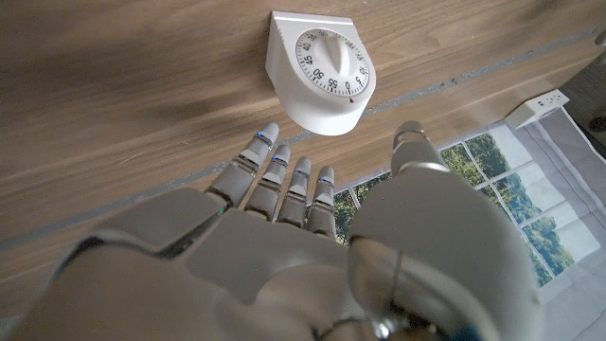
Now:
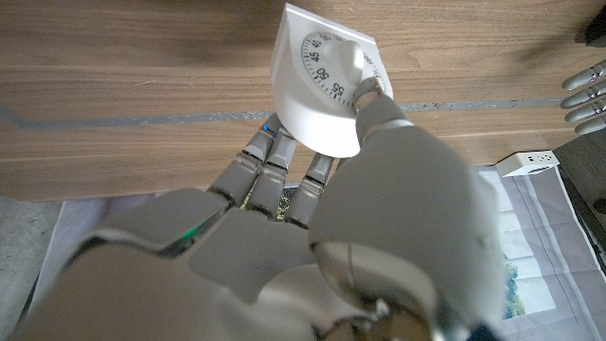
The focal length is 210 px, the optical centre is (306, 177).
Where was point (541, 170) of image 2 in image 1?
[551, 111]
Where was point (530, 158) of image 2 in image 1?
[540, 103]
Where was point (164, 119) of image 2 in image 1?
[161, 188]
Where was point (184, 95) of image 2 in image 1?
[179, 156]
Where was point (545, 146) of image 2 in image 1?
[552, 86]
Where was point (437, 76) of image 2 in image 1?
[456, 49]
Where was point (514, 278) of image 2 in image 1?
[554, 229]
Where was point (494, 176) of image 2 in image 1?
[505, 130]
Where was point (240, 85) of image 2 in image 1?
[243, 126]
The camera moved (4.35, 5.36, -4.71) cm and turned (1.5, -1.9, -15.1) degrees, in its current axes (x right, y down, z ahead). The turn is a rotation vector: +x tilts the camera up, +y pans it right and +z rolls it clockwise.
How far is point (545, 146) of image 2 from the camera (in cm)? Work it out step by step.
Same point in image 1: (552, 86)
Lens distortion: small, but non-square pixels can throw off triangulation
Depth ≈ 63.6 cm
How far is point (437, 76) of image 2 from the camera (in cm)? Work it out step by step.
Same point in image 1: (456, 49)
Lens distortion: small, but non-square pixels can throw off triangulation
Depth ≈ 33.7 cm
